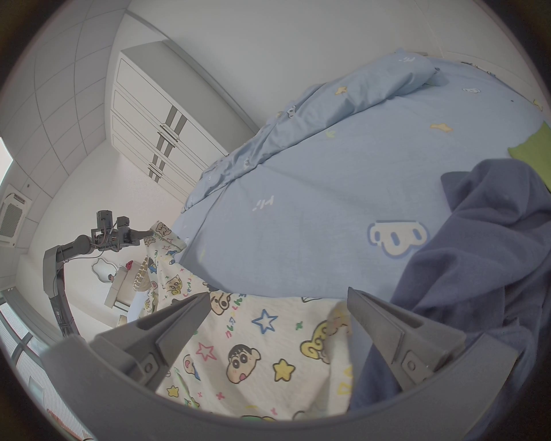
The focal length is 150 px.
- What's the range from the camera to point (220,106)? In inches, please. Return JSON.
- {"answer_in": 45.8}
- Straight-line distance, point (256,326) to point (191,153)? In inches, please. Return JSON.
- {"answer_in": 62.8}
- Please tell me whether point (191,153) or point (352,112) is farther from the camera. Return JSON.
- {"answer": "point (191,153)"}
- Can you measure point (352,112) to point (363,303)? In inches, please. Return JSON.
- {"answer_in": 16.2}
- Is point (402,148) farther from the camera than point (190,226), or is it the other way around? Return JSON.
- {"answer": "point (190,226)"}
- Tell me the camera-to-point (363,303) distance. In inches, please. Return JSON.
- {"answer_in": 2.7}
